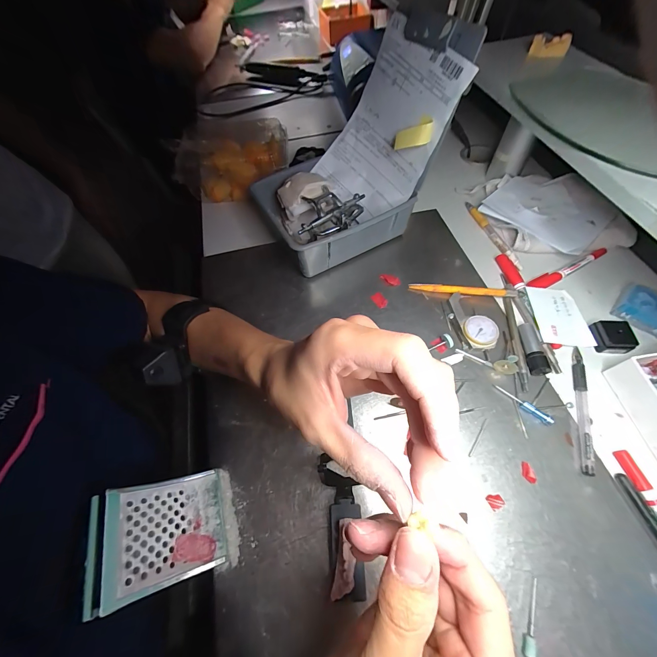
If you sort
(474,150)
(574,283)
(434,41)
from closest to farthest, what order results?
(434,41)
(574,283)
(474,150)

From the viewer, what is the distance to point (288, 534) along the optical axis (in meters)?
0.255

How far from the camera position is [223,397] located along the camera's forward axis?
32.2 centimetres

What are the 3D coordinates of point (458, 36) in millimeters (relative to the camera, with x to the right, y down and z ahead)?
(127, -285, 284)

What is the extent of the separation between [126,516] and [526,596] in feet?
1.043

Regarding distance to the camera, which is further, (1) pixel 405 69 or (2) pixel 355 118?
(2) pixel 355 118

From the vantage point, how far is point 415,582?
4.40 inches

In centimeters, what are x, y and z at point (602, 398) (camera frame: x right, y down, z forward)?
(28.5, 7.3, 30.3)

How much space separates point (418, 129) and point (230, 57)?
92.5 centimetres

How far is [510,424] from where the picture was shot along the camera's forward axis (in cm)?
29.3

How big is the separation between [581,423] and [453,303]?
0.175 meters

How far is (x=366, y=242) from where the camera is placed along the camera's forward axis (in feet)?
1.305

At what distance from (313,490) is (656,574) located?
0.281m

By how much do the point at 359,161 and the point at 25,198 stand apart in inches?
24.11

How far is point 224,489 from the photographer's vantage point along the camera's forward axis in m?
0.277

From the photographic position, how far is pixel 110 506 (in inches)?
8.49

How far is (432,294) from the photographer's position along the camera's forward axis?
376 millimetres

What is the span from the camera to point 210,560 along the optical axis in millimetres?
241

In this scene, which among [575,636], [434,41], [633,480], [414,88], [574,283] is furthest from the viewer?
[574,283]

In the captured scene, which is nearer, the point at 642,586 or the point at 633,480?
the point at 642,586

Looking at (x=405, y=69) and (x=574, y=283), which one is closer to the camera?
(x=405, y=69)

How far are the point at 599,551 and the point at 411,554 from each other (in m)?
0.249

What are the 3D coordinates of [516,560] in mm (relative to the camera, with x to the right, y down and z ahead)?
(154, 190, 238)
